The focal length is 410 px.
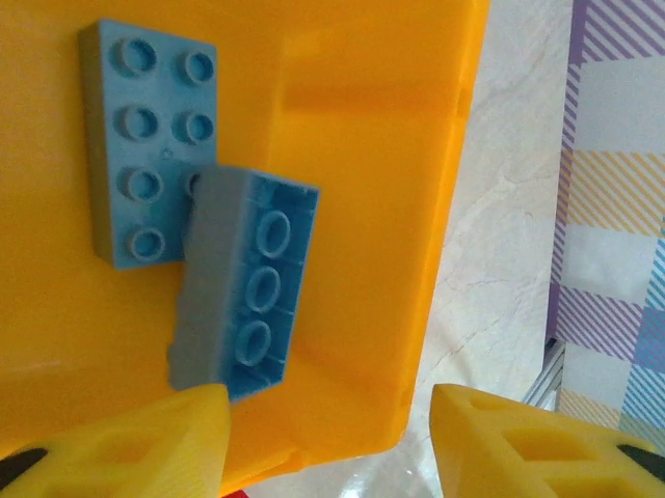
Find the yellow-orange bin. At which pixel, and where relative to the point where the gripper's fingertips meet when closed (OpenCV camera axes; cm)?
(343, 125), offset (0.5, -7.7, 4.4)

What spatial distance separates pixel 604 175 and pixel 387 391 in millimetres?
426

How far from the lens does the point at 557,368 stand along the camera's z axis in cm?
55.1

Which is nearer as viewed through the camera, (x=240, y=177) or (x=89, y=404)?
(x=240, y=177)

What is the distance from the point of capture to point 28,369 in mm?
120

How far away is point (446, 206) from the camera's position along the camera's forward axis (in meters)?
0.12

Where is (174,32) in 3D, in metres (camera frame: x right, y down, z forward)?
(-0.048, -0.069, 0.127)

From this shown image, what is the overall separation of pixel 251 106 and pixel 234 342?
0.09 m

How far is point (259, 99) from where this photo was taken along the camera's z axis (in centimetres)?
15.3

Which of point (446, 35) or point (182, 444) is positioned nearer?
point (182, 444)

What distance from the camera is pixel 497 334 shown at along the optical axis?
1.232 ft

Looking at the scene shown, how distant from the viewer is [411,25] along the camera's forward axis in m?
0.11

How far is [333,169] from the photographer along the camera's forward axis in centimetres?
14.0

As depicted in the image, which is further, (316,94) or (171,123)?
(316,94)

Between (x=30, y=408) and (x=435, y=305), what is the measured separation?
0.23 meters

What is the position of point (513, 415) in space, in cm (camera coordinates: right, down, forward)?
(3.3, 3.0, 7.2)

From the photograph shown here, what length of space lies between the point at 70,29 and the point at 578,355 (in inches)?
24.97

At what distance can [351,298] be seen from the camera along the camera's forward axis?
5.34 inches
